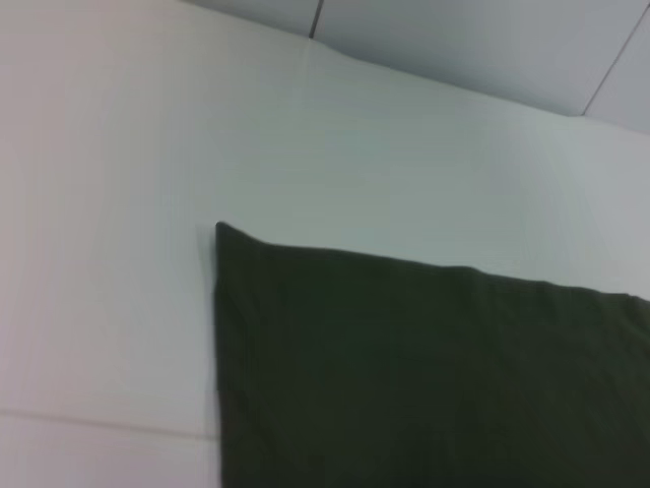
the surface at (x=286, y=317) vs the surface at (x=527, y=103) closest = surface at (x=286, y=317)
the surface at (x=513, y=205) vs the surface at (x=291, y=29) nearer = surface at (x=513, y=205)
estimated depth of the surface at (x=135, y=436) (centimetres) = 29
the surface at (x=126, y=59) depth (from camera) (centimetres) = 58
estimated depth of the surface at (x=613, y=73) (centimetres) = 79
